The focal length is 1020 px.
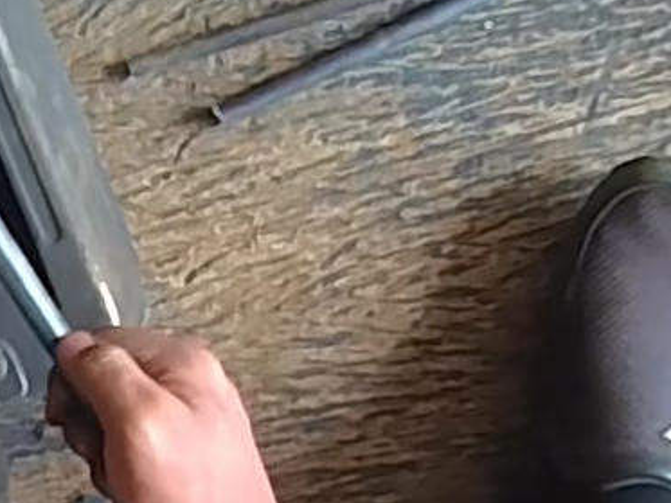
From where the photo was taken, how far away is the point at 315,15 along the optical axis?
0.54 m

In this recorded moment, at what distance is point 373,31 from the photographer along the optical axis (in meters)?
0.54

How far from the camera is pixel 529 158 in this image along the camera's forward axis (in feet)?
1.82

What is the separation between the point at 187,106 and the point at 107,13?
0.07m

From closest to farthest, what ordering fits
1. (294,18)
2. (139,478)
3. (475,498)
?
(139,478), (294,18), (475,498)

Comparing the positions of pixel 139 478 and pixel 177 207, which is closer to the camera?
pixel 139 478

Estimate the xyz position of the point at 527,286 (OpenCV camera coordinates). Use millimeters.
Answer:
(102, 19, 569)

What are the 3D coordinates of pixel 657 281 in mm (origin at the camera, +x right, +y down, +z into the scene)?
(152, 14, 513)

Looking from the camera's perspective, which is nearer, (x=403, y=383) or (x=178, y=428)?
(x=178, y=428)

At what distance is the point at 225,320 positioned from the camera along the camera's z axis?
0.56 metres

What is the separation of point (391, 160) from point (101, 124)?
0.519ft

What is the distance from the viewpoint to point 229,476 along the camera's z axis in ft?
1.13

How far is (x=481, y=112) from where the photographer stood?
552mm

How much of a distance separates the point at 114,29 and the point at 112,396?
265mm

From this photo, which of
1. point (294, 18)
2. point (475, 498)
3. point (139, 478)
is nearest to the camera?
point (139, 478)

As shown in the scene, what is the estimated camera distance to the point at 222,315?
561 mm

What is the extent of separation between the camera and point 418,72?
1.799ft

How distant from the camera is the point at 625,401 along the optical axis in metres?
0.50

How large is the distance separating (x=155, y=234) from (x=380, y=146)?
0.13 m

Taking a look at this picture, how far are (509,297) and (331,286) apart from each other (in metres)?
0.10

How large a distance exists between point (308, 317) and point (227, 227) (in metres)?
0.07

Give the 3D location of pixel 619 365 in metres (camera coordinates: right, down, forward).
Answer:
(0.133, 0.054, 0.507)

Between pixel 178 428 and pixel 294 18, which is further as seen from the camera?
pixel 294 18
